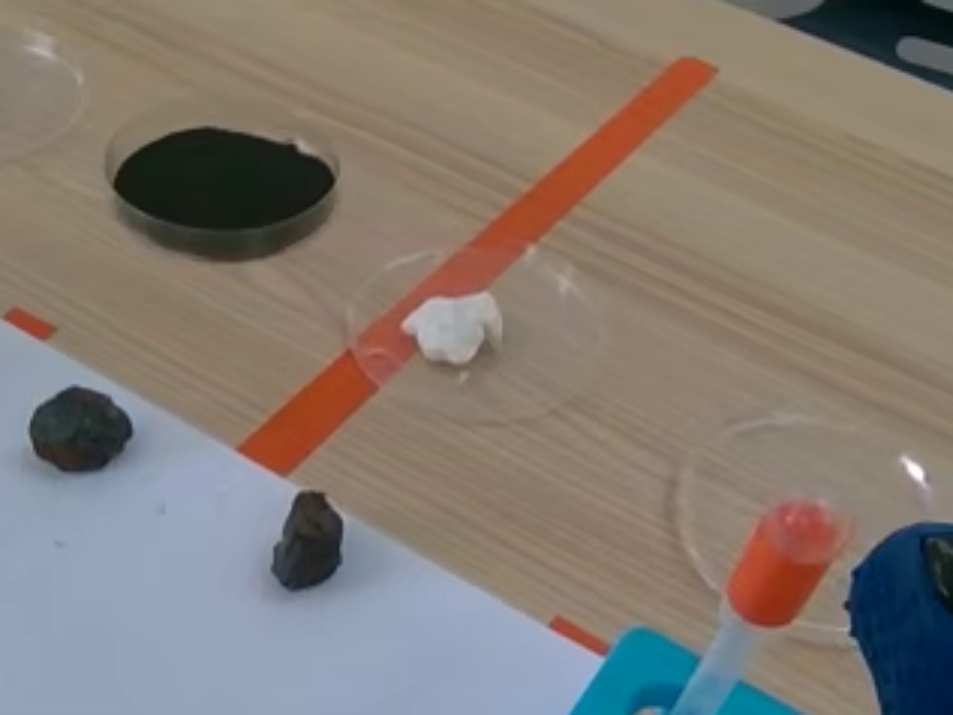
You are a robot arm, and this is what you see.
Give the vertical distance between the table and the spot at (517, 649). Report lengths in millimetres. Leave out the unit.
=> 0
